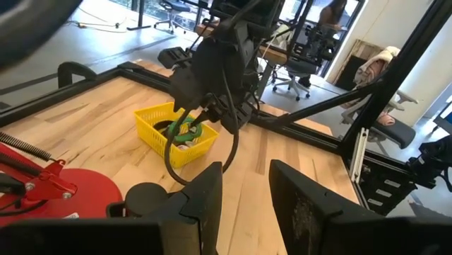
**How far past the fingertips, in the pointing direction, is the coiled metal spring @ (8, 140)? I need it in centimeters. Return JSON.**
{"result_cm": 12.5}

**How much left-right adjustment before the fingers are lined up with the coiled metal spring @ (8, 140)? I need it in centimeters. Return JSON. Positive means right.**
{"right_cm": -24.3}

